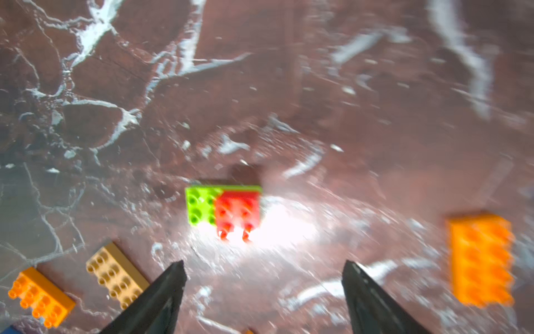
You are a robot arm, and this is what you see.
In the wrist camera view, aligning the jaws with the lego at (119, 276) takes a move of fourteen centimetres left and nine centimetres down.
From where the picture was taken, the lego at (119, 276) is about nineteen centimetres away.
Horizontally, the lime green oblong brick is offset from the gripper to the left.
